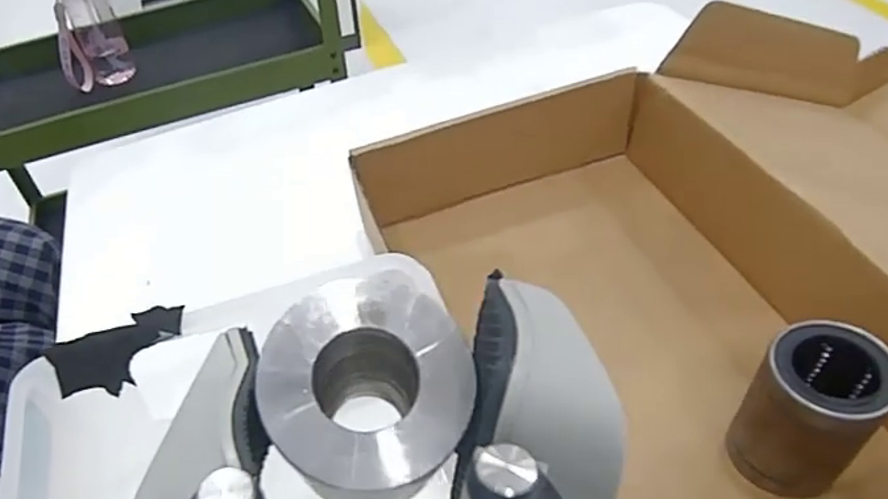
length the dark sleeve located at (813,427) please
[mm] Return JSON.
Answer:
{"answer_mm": 85}
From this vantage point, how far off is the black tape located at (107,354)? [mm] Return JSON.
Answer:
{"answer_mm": 291}
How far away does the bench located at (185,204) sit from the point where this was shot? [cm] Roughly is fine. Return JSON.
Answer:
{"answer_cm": 51}
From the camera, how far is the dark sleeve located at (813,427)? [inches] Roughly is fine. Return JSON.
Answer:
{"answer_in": 10}
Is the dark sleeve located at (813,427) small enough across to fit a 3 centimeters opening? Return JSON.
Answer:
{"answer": false}
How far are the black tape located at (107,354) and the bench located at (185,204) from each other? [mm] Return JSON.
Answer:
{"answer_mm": 251}
